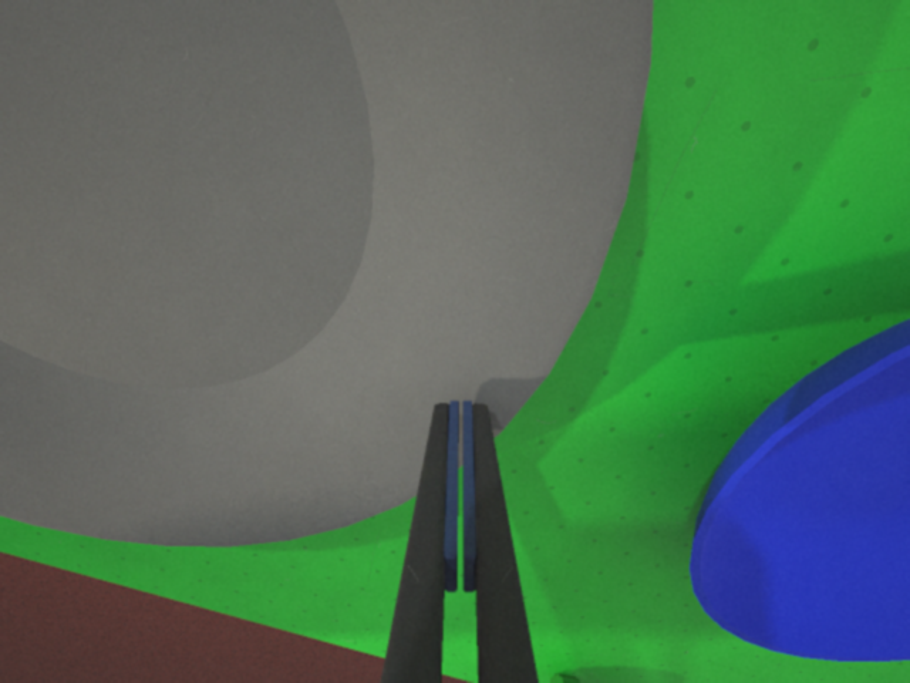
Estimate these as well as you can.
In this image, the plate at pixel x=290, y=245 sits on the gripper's left.
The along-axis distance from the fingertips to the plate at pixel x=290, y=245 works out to 23 mm.
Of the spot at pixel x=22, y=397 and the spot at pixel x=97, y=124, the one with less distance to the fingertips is the spot at pixel x=97, y=124.
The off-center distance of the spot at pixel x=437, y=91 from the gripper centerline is 6 mm to the left.
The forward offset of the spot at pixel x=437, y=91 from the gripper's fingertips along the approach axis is 19 mm.
